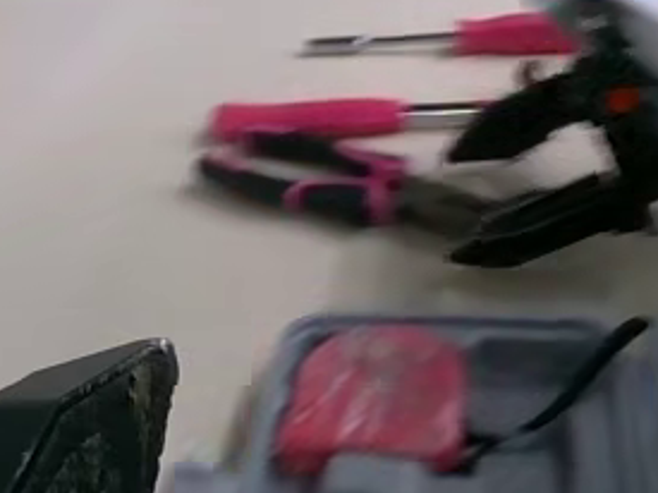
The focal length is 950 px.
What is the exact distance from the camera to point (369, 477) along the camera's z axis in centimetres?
28.4

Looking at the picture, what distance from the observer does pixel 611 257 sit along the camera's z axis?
1.232 feet

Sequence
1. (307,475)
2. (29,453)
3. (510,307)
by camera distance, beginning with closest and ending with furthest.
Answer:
1. (29,453)
2. (307,475)
3. (510,307)

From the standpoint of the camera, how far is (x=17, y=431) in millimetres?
73

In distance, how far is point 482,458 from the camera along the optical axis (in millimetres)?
287

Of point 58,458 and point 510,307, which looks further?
point 510,307

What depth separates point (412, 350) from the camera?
1.053ft

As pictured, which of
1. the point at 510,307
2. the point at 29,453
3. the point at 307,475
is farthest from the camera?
the point at 510,307

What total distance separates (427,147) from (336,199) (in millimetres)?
66

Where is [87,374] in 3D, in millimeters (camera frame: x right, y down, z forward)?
(-21, 11, 86)

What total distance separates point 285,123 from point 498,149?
0.113 m

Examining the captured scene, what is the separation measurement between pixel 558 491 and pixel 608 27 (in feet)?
0.527

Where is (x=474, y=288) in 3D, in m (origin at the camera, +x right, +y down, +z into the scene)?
(0.058, 0.017, 0.368)

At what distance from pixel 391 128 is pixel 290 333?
0.162 meters

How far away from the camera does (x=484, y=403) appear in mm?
307

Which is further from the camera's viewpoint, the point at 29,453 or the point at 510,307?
the point at 510,307

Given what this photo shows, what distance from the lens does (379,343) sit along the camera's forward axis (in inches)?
12.81

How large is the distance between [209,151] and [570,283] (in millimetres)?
188

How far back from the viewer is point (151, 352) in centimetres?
10.0

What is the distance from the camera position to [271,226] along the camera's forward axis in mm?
412

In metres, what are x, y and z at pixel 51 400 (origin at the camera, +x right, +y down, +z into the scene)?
(-0.021, 0.012, 0.077)

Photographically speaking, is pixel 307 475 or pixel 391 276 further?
pixel 391 276

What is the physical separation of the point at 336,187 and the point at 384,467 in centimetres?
16.0
